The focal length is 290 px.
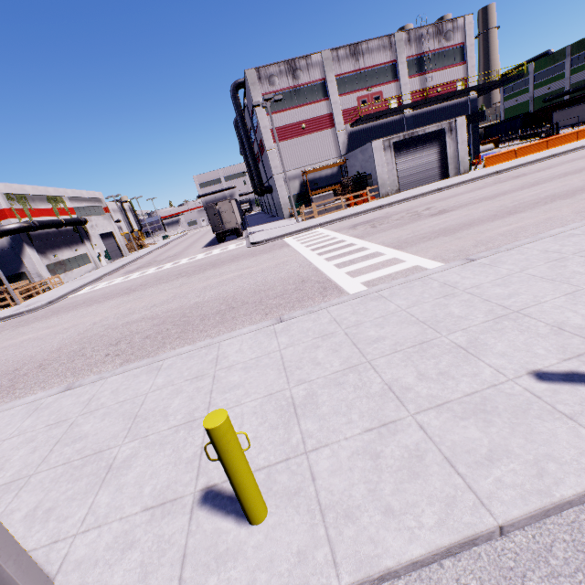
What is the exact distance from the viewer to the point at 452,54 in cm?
3200

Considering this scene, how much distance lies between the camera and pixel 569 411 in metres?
2.96

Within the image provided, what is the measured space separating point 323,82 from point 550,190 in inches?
1027

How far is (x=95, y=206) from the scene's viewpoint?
46188 millimetres

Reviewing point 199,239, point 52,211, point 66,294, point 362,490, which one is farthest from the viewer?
point 199,239

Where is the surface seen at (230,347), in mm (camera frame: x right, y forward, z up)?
(-1343, 6367, -1204)

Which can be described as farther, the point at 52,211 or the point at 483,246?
the point at 52,211

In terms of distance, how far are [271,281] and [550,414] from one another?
943 centimetres

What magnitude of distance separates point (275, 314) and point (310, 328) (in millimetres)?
2132

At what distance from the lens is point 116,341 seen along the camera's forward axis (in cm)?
970

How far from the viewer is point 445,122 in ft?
85.3

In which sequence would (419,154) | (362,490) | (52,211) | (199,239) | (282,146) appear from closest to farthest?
1. (362,490)
2. (419,154)
3. (282,146)
4. (52,211)
5. (199,239)

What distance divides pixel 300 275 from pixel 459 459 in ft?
28.8

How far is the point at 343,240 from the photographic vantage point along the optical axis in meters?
15.1

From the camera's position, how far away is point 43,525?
3369 mm

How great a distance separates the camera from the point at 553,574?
204cm

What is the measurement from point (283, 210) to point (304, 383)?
30.9m

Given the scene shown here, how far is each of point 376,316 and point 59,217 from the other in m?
44.4

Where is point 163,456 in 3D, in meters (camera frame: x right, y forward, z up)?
(-1.71, 3.88, -2.17)

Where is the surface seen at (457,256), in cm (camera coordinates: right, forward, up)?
(488, 865, 107)

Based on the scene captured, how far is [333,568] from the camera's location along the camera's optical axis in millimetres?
2281

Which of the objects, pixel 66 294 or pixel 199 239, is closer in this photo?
pixel 66 294

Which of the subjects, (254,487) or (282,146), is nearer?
(254,487)
